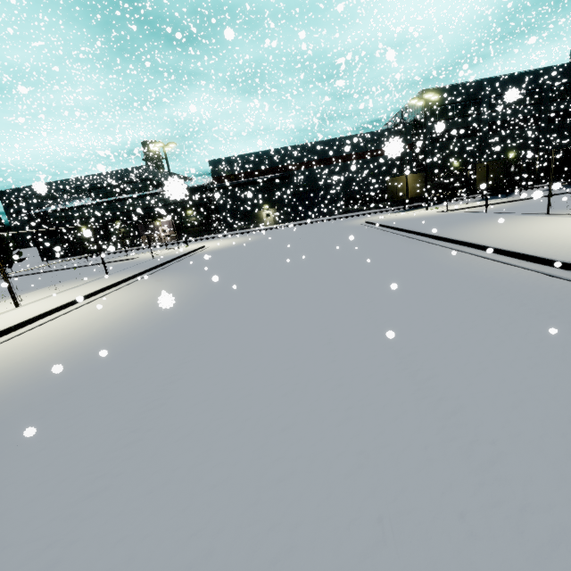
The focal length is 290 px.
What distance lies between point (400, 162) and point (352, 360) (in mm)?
45497

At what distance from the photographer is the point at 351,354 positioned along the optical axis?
4676mm

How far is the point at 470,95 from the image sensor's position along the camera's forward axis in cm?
3959

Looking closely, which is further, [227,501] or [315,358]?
[315,358]

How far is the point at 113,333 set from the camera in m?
7.57

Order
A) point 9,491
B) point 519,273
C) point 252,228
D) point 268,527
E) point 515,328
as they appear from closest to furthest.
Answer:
point 268,527, point 9,491, point 515,328, point 519,273, point 252,228

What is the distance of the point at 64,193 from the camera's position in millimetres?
74750

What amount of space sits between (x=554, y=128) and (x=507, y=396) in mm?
56296

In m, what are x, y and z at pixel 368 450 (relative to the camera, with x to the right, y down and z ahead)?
(0.83, 1.66, 2.88)

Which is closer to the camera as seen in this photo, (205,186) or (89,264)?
(89,264)

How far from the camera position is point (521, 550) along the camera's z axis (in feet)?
6.32

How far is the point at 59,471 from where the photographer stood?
3.22 meters

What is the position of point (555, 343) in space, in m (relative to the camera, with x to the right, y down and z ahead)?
(3.90, 0.83, 4.13)

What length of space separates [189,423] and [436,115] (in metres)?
50.4

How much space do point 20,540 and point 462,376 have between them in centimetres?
494

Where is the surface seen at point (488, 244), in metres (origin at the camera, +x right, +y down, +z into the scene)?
(6.79, -1.39, 9.55)

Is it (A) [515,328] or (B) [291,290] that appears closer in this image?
(A) [515,328]

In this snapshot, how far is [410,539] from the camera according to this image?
6.82 feet

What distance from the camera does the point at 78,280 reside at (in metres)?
16.9

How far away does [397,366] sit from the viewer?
4.16 metres

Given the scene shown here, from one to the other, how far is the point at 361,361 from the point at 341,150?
4394cm

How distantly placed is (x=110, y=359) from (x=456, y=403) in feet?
20.4

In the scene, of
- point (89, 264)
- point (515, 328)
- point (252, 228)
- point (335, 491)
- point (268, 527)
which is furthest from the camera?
point (252, 228)
